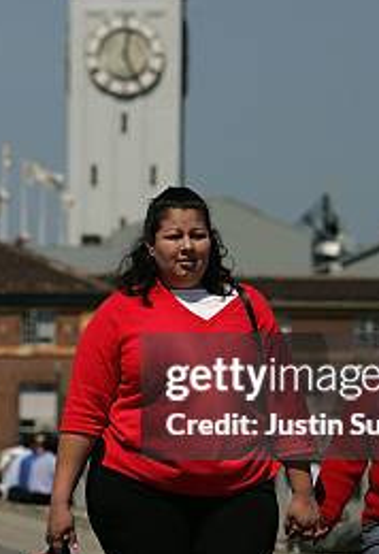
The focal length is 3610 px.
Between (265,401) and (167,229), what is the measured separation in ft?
1.86

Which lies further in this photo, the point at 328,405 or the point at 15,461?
the point at 15,461

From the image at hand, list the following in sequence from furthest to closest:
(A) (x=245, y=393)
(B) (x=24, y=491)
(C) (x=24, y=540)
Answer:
(B) (x=24, y=491), (C) (x=24, y=540), (A) (x=245, y=393)

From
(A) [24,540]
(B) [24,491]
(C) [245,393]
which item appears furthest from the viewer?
(B) [24,491]

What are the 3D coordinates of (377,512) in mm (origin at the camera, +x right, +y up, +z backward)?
(553, -691, -10627)

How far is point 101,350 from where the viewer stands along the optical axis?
10.3m

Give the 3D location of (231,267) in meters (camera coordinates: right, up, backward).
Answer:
(0.12, 0.03, -10.83)

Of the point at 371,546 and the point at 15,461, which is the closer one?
the point at 371,546

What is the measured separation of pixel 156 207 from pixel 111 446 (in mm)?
692

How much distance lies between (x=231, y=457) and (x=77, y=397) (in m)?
0.47

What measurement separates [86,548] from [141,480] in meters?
21.6

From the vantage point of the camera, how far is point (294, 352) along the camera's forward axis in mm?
11172

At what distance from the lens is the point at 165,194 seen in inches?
409

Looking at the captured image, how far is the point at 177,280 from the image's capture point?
10.3 m

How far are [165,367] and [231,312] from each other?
265 mm

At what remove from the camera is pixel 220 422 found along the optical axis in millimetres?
10226

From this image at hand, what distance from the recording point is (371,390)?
1080cm

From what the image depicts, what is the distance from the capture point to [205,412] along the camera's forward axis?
10.2m

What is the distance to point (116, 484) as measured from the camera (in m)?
10.3

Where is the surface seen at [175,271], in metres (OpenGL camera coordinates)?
(-0.04, 0.02, -10.32)

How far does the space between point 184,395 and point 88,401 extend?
11.6 inches

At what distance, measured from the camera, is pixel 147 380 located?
403 inches

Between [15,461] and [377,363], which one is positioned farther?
[15,461]
